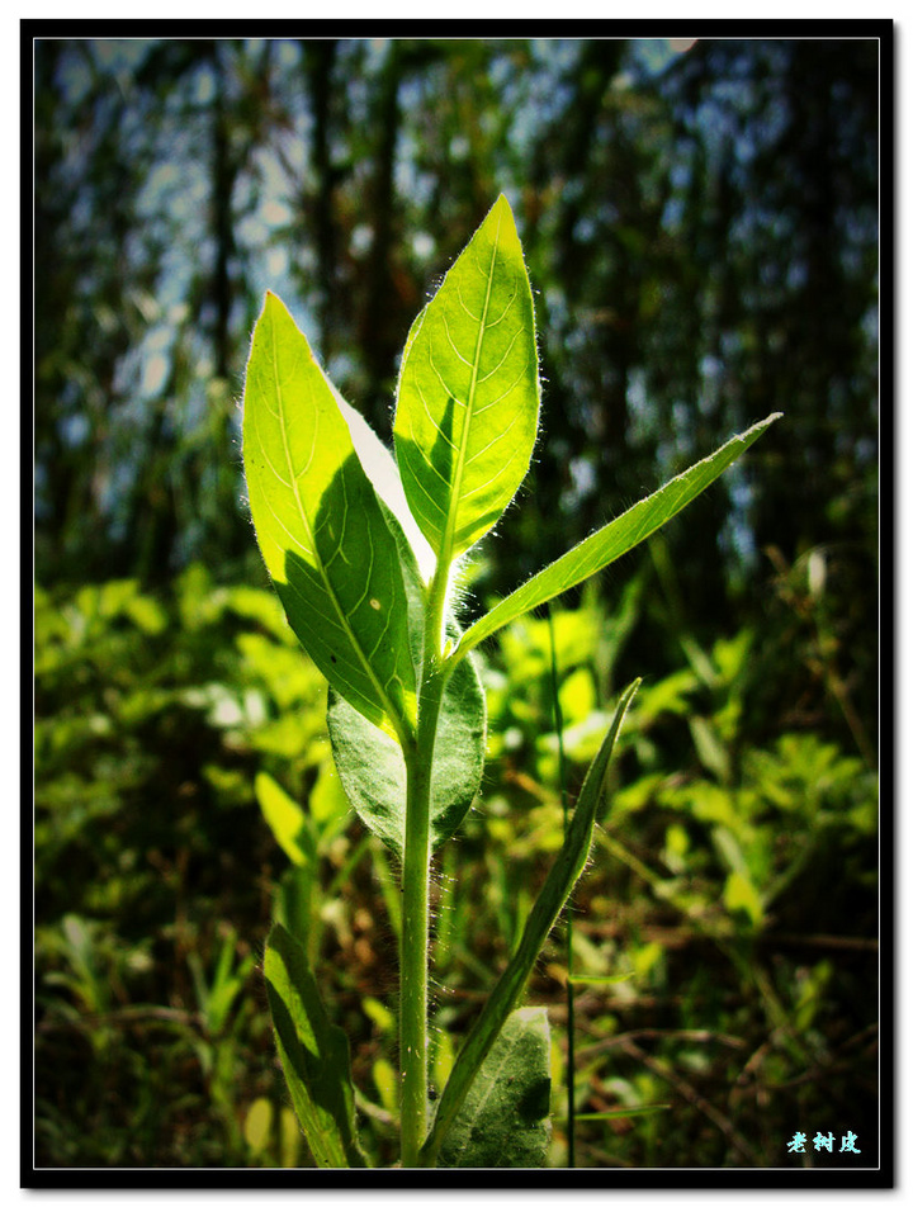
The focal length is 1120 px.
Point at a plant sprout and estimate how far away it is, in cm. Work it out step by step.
Pixel: (419, 668)
Opposite edges: (426, 1163), (495, 204)
Span in the image = √((495 - 426)² + (1163 - 204)²) = 961 px
Actual span ≈ 21.8 cm
Distance = focal length × actual span / span in the image = 1120 × 21.8 / 961 = 25.4 cm
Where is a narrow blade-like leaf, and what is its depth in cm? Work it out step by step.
Pixel: (530, 937)
Opposite edges: (427, 1165), (637, 682)
Span in the image = √((637 - 427)² + (1165 - 682)²) = 527 px
Actual span ≈ 11.7 cm
Distance = focal length × actual span / span in the image = 1120 × 11.7 / 527 = 24.9 cm
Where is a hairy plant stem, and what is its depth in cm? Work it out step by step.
Pixel: (420, 880)
Opposite edges: (405, 1164), (440, 566)
Span in the image = √((440 - 405)² + (1164 - 566)²) = 599 px
Actual span ≈ 14.0 cm
Distance = focal length × actual span / span in the image = 1120 × 14.0 / 599 = 26.2 cm
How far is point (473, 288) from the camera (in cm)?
23.9
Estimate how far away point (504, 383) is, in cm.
24.6
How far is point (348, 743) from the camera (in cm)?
27.6
